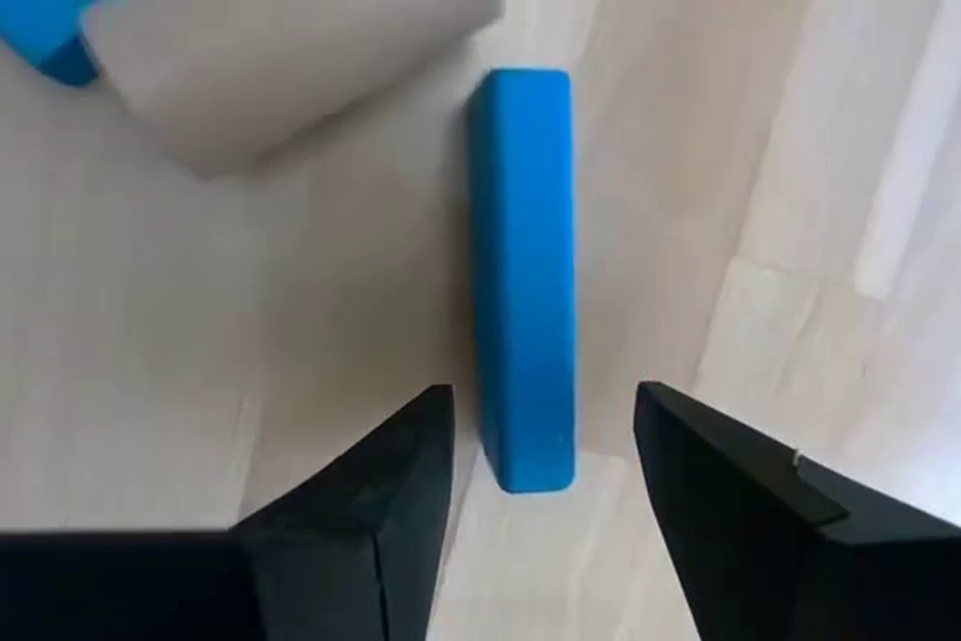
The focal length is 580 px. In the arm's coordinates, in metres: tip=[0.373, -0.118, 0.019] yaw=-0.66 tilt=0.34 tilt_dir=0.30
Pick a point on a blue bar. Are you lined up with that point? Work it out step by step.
Blue bar: at (522, 267)
Spot straight below the gripper: (537, 419)
Gap right in the picture ≈ -0.004 m
Gap up in the picture ≈ 0.028 m
Picture right, in the arm's axes = (cos(yaw), sin(yaw)) = (cos(-0.66), sin(-0.66)) = (0.790, -0.613)
Picture up, in the arm's axes = (-sin(yaw), cos(yaw)) = (0.613, 0.790)
Move = gap right × picture right + gap up × picture up = -0.004 × (0.790, -0.613) + 0.028 × (0.613, 0.790) = (0.014, 0.025) m
Goal = tip + move = (0.373, -0.118) + (0.014, 0.025) = (0.387, -0.093) m
Distance to move = √(0.014² + 0.025²) = 0.029 m
Lined up (within 0.02 m)? 0.029 ≥ 0.02, so no
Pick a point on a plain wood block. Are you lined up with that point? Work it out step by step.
Plain wood block: at (287, 72)
Spot straight below the gripper: (537, 419)
Gap right in the picture ≈ -0.043 m
Gap up in the picture ≈ 0.058 m
Picture right, in the arm's axes = (cos(yaw), sin(yaw)) = (cos(-0.66), sin(-0.66)) = (0.790, -0.613)
Picture up, in the arm's axes = (-sin(yaw), cos(yaw)) = (0.613, 0.790)
Move = gap right × picture right + gap up × picture up = -0.043 × (0.790, -0.613) + 0.058 × (0.613, 0.790) = (0.002, 0.072) m
Goal = tip + move = (0.373, -0.118) + (0.002, 0.072) = (0.375, -0.046) m
Distance to move = √(0.002² + 0.072²) = 0.072 m
Lined up (within 0.02 m)? 0.072 ≥ 0.02, so no
